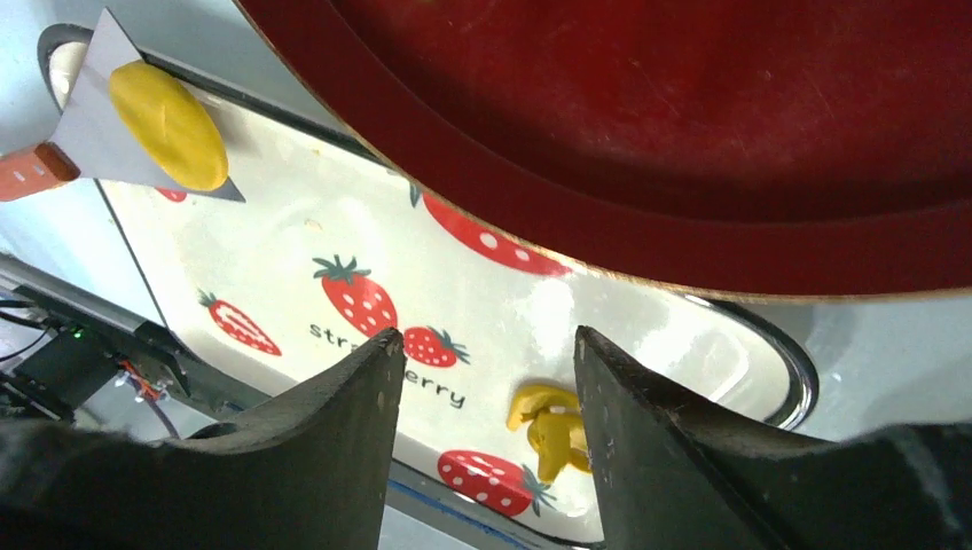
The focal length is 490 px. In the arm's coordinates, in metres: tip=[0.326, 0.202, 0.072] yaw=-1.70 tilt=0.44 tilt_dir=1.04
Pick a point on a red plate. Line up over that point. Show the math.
Red plate: pixel (713, 143)
Going straight down, the gripper lands at: (547, 233)
Error right in the picture ≈ 0.047 m
Error up in the picture ≈ 0.046 m
Picture right, in the arm's axes = (cos(yaw), sin(yaw)) = (cos(-1.70), sin(-1.70)) = (-0.129, -0.992)
Picture up, in the arm's axes = (-sin(yaw), cos(yaw)) = (0.992, -0.129)
Move = error right × picture right + error up × picture up = 0.047 × (-0.129, -0.992) + 0.046 × (0.992, -0.129) = (0.040, -0.053) m
New position = tip + move = (0.326, 0.202) + (0.040, -0.053) = (0.366, 0.149) m
Distance to move = √(0.040² + (-0.053)²) = 0.066 m
Lined up before moving (within 0.02 m)? 0.066 ≥ 0.02, so no
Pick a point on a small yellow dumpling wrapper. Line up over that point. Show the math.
Small yellow dumpling wrapper: pixel (163, 115)
Going straight down, the gripper lands at: (547, 233)
Error right in the picture ≈ -0.156 m
Error up in the picture ≈ 0.031 m
Picture right, in the arm's axes = (cos(yaw), sin(yaw)) = (cos(-1.70), sin(-1.70)) = (-0.129, -0.992)
Picture up, in the arm's axes = (-sin(yaw), cos(yaw)) = (0.992, -0.129)
Move = error right × picture right + error up × picture up = -0.156 × (-0.129, -0.992) + 0.031 × (0.992, -0.129) = (0.051, 0.151) m
New position = tip + move = (0.326, 0.202) + (0.051, 0.151) = (0.377, 0.353) m
Distance to move = √(0.051² + 0.151²) = 0.159 m
Lined up before moving (within 0.02 m)? 0.159 ≥ 0.02, so no
